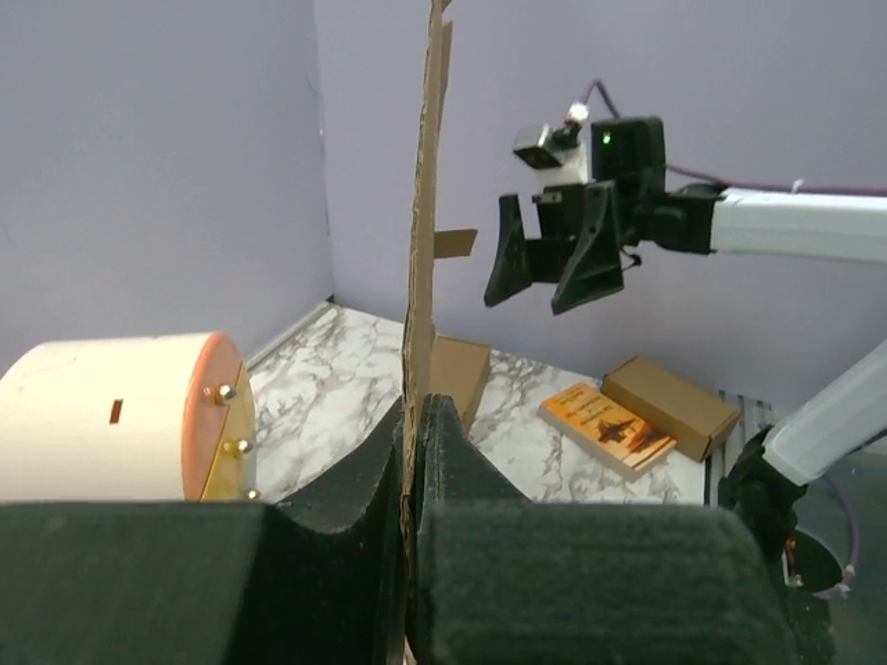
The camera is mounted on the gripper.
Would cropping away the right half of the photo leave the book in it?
no
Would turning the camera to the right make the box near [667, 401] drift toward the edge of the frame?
no
